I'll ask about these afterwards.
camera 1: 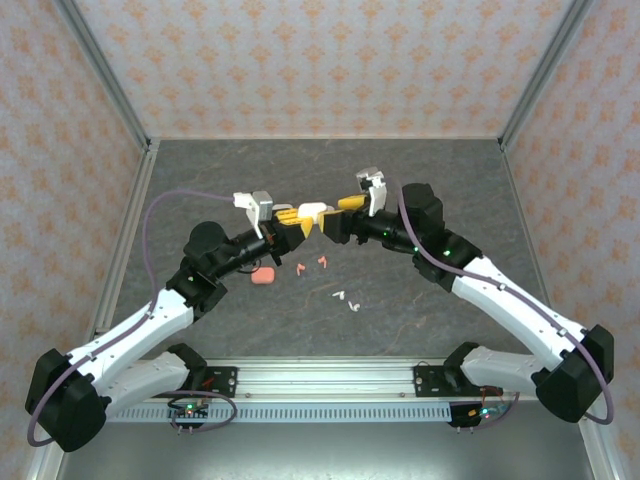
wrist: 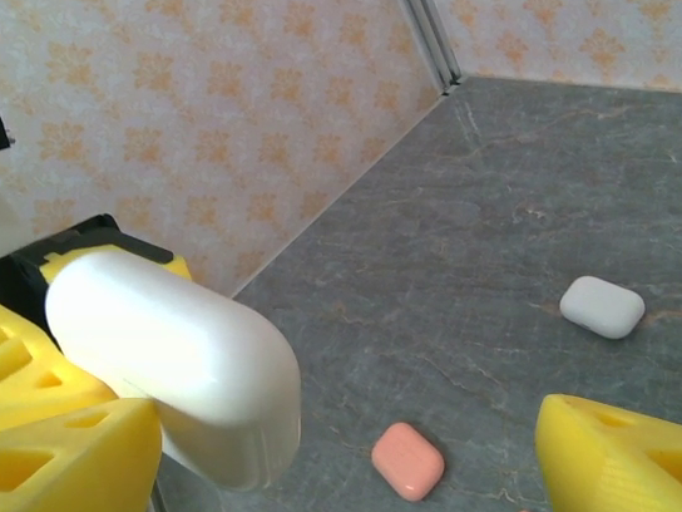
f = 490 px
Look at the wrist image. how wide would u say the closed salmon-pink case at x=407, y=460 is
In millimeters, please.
57mm
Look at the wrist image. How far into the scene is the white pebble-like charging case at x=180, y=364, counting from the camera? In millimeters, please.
85mm
